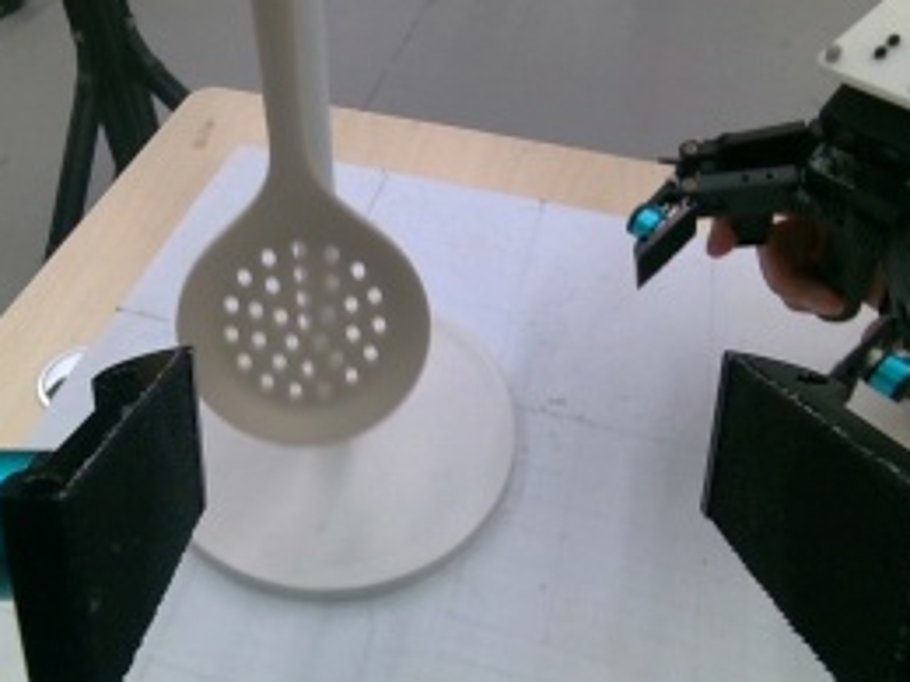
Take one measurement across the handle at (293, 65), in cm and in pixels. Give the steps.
Real span: about 2.2 cm
Edges: (260, 68), (322, 63)
Apparent span = sqrt((322 - 260)^2 + (68 - 63)^2) = 62 px
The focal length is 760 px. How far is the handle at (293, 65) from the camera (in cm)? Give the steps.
Depth = focal length * real span / apparent span = 760 * 2.2 / 62 = 27.0 cm
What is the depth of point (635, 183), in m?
0.622
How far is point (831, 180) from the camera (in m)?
0.331
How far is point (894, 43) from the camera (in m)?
0.291
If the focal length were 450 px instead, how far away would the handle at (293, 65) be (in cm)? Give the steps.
Depth = focal length * real span / apparent span = 450 * 2.2 / 62 = 16.0 cm
